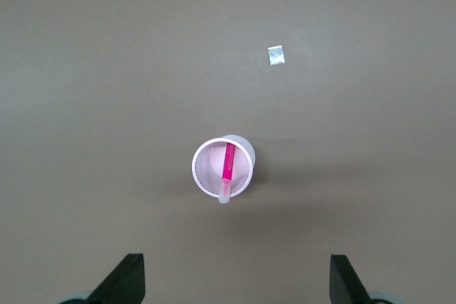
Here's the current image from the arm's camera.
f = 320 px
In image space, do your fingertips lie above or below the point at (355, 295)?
above
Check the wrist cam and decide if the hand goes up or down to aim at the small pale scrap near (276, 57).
up
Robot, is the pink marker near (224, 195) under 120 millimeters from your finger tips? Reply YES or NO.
NO
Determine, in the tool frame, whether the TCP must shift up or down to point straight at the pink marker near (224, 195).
down
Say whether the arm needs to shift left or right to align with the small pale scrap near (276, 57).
right
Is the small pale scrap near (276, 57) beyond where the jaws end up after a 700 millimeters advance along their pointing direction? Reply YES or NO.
NO
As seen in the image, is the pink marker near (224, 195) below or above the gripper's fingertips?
above
